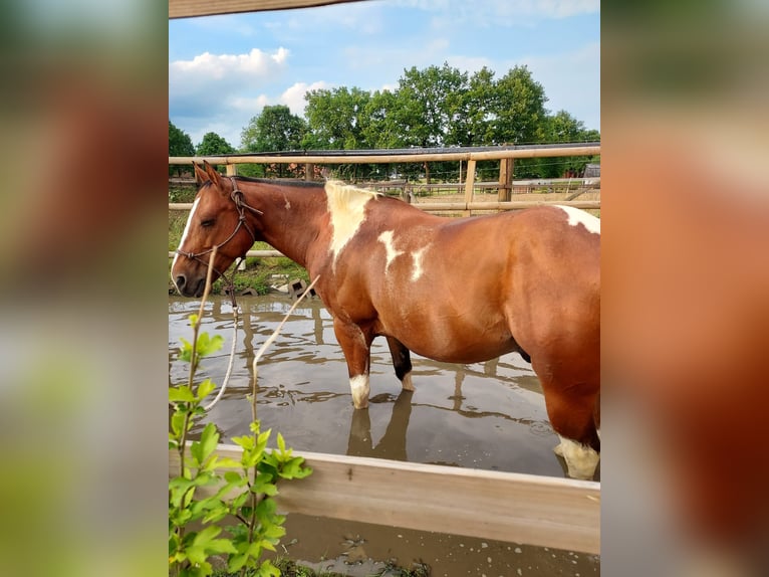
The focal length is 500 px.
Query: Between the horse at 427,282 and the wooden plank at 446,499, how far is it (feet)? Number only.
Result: 3.8
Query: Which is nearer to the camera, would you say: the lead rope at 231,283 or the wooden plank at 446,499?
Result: wooden plank
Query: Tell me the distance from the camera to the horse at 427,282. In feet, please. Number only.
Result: 7.9
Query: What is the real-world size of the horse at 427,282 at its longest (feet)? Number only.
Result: 6.8
